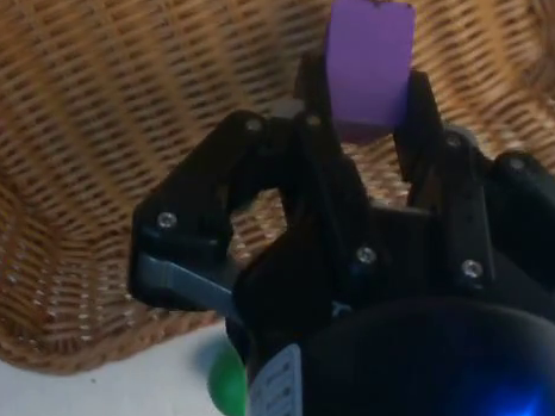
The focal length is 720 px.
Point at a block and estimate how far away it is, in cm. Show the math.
Pixel: (367, 64)
Endpoints: (357, 142), (375, 0)
Size in pixels = √((375 − 357)² + (142 − 0)²) = 143 px
Actual size ≈ 4.3 cm
Distance = focal length × actual size / size in pixels = 720 × 4.3 / 143 = 21.7 cm
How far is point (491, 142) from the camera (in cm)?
31.3
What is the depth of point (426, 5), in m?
0.293
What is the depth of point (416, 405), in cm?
10.4
